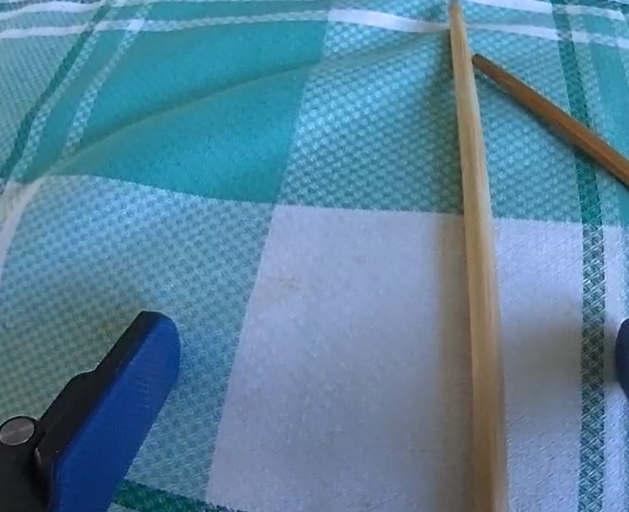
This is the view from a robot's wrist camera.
The 3D distance between the point at (85, 208) and the point at (180, 13) comes to 8 centimeters.
Measured in 3D, the distance from the point at (395, 137) to the point at (57, 185) is 10 centimeters.
Measured from the camera, the point at (625, 417) is 10 centimeters away.
The camera sees the point at (180, 13) at a depth of 17 centimeters.
